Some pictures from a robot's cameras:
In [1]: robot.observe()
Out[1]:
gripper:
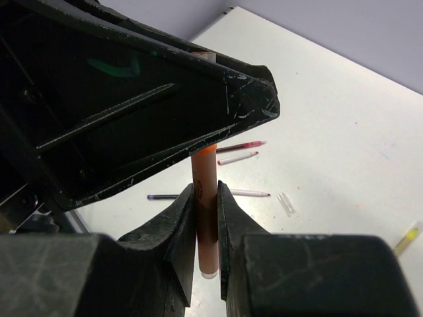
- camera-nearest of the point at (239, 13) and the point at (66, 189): The point at (66, 189).
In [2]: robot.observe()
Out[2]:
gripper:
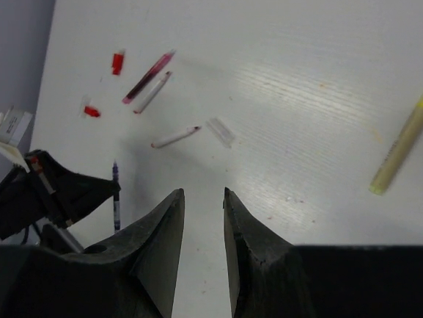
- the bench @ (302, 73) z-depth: 300 millimetres.
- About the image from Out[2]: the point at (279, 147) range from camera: 317 millimetres.
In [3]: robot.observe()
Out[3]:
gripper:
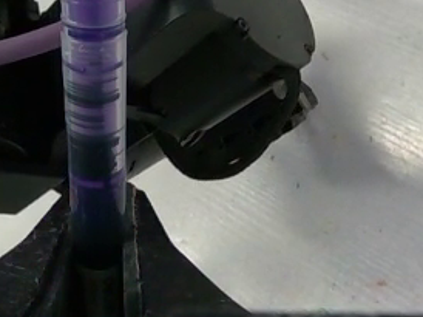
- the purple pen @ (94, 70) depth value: 88 millimetres.
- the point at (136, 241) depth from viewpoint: 105 millimetres.
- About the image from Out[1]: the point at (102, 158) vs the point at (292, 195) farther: The point at (292, 195).
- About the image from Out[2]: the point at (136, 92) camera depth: 448 millimetres.
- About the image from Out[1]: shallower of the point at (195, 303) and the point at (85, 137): The point at (85, 137).
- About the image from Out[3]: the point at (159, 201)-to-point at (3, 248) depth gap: 74 millimetres.
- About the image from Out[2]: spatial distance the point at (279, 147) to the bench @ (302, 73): 80 millimetres.
